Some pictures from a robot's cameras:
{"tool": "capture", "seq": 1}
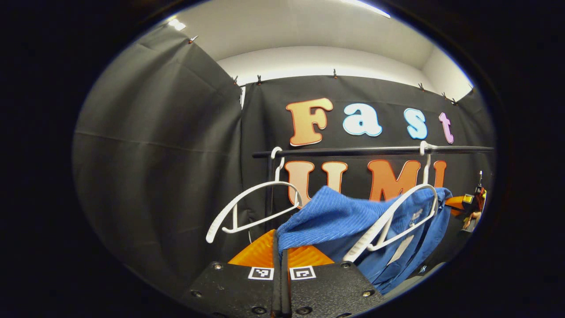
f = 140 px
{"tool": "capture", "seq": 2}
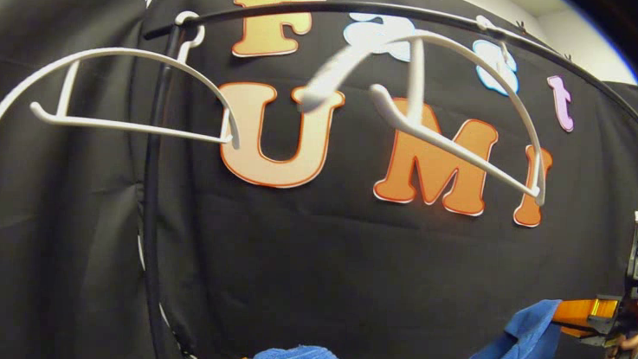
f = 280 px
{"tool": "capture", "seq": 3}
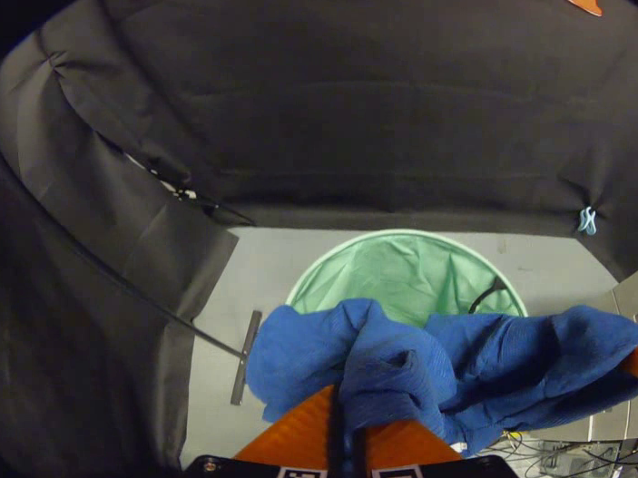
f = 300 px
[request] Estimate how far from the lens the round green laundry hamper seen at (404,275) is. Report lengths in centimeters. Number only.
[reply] 55.5
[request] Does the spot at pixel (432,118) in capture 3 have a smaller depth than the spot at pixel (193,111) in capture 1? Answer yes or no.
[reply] no
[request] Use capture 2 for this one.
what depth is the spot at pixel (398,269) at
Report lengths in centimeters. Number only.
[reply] 73.6
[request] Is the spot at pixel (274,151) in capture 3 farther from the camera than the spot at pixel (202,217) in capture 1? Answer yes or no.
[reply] yes
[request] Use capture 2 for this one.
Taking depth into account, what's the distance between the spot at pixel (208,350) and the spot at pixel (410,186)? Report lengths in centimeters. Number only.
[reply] 101.1
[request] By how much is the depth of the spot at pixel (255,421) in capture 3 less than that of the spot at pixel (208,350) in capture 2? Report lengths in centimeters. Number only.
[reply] 16.1
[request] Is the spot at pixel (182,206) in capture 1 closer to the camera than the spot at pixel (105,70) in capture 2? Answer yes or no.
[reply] yes
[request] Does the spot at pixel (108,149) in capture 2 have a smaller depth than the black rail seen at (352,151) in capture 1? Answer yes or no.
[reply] no
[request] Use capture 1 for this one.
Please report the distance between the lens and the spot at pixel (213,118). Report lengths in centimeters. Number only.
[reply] 64.3
